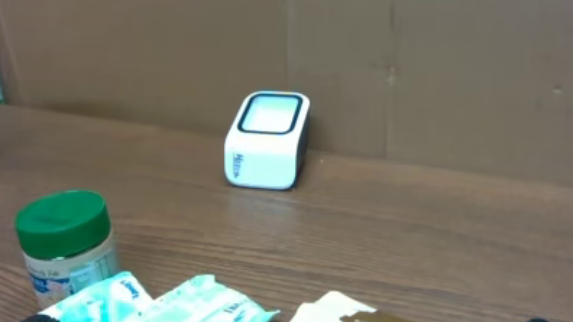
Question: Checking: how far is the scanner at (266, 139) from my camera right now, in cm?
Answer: The camera is 56.3 cm from the scanner at (266, 139).

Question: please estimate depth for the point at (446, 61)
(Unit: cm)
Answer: Its depth is about 57.3 cm.

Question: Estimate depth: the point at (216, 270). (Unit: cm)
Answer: Looks like 43.1 cm.

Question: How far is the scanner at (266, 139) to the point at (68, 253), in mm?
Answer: They're about 273 mm apart.

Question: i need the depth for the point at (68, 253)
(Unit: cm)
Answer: Approximately 34.7 cm.

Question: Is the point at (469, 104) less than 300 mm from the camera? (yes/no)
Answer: no

